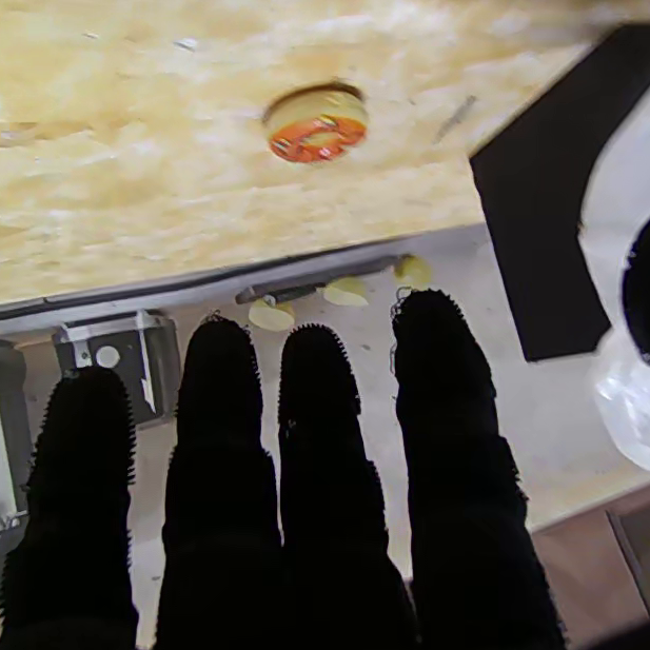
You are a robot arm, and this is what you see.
Do you have the orange-iced mini donut in sight?
Answer:
Yes.
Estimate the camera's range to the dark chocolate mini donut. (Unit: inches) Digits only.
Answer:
Not visible.
